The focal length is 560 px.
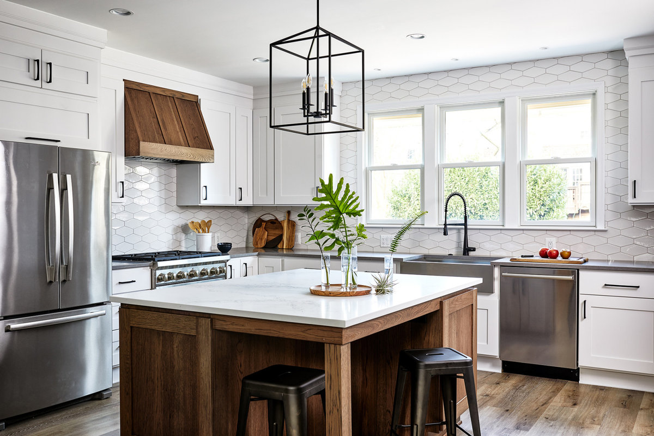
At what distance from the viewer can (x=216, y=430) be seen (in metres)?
2.44

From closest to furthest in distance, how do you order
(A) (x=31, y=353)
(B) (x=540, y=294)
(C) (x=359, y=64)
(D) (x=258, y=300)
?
(D) (x=258, y=300) < (A) (x=31, y=353) < (B) (x=540, y=294) < (C) (x=359, y=64)

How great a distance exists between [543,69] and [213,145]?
308 cm

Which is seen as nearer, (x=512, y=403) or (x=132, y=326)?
(x=132, y=326)

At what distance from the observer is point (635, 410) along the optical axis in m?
3.62

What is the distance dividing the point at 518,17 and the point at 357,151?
2258 mm

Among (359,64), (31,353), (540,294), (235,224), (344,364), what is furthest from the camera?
(235,224)

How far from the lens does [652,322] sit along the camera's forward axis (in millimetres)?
3932

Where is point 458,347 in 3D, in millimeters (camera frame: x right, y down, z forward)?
(731, 725, 3098)

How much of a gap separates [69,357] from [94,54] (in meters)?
2.12

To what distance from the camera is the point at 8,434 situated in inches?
128

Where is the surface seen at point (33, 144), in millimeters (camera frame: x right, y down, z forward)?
(-1829, -460, 3459)

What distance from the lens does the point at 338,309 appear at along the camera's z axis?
224 centimetres

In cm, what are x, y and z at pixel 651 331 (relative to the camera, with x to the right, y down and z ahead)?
(230, 80, 393)

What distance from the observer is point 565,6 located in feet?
11.8

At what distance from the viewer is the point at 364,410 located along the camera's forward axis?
10.0 feet

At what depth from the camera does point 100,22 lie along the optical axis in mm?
3854

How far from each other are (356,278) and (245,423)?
37.0 inches

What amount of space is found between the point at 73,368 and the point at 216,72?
293cm

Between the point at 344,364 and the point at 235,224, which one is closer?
the point at 344,364

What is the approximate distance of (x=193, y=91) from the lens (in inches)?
204

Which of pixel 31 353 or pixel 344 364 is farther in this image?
pixel 31 353

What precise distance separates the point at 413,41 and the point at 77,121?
254cm
